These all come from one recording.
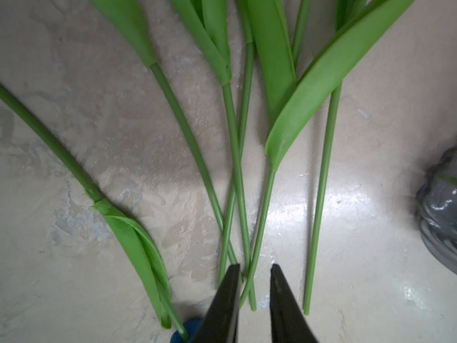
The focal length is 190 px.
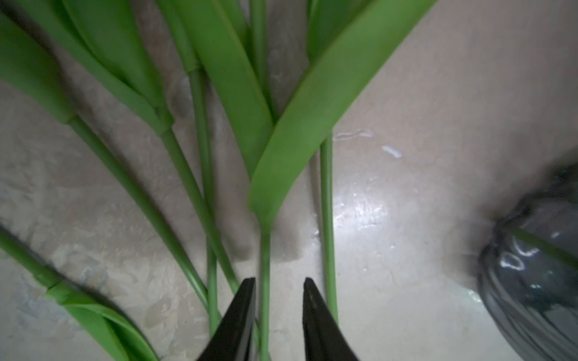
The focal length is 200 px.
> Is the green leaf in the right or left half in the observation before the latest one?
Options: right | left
right
